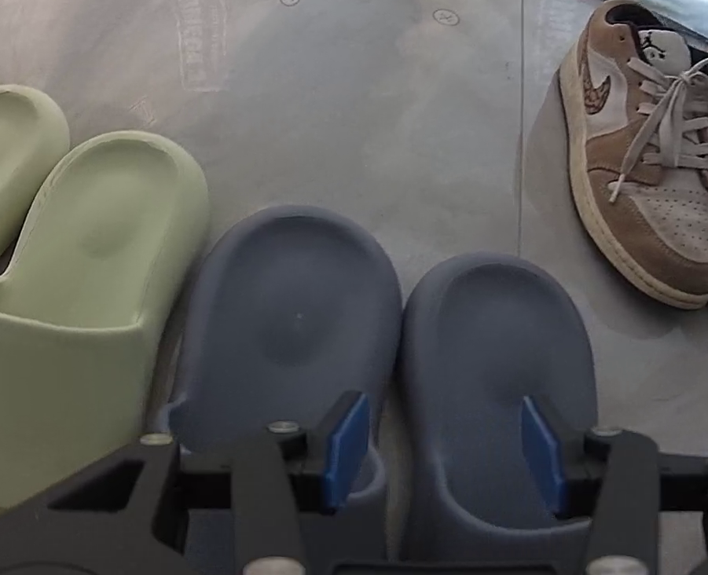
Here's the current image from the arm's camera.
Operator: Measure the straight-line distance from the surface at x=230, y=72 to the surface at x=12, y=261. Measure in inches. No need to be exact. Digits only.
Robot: 8
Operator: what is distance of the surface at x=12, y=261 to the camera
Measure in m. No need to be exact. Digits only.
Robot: 0.25
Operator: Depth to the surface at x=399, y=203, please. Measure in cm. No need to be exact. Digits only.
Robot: 34
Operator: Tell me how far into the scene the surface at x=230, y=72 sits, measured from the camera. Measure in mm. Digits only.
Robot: 369
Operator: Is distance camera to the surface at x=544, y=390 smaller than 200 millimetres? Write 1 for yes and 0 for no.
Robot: 0
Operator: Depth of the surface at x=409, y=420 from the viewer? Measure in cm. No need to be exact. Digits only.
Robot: 25
